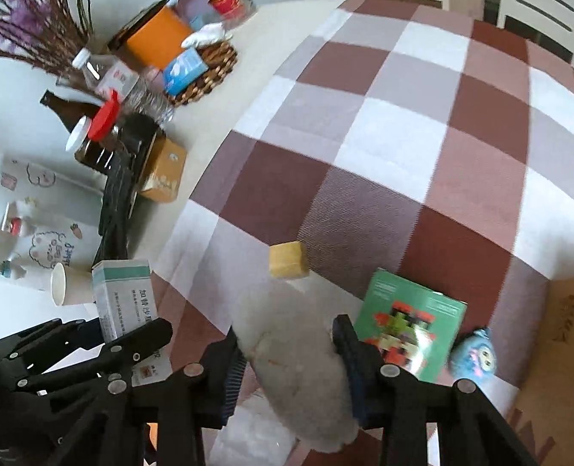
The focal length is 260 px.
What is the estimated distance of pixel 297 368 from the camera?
0.09 meters

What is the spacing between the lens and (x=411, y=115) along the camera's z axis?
24.3cm

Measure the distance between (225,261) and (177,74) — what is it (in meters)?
0.36

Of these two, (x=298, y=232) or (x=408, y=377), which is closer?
(x=408, y=377)

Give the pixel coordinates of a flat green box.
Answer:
[411, 330]

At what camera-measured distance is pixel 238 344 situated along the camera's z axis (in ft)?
0.32

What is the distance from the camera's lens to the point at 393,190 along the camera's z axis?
229mm

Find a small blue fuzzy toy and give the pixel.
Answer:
[473, 354]

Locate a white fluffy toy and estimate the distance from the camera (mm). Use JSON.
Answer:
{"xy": [296, 365], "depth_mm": 87}

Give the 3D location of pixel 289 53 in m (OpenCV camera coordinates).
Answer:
(0.002, -0.280, 0.339)

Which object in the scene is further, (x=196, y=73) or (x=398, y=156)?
(x=196, y=73)

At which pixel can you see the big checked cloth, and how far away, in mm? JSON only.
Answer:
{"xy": [403, 161], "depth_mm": 232}

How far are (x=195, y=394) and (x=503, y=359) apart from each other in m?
0.24

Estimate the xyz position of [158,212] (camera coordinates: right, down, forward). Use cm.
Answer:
(-19.7, -3.3, 36.7)

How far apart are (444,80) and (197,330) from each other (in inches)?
16.52

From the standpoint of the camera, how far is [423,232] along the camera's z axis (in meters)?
0.21

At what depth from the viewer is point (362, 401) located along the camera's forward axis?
0.215 ft

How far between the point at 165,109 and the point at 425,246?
44.9 cm

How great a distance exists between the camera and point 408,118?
244mm

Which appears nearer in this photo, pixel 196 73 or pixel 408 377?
pixel 408 377

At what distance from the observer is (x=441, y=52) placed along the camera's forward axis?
0.25 m

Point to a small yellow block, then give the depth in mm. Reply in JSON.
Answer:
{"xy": [288, 259], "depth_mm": 231}
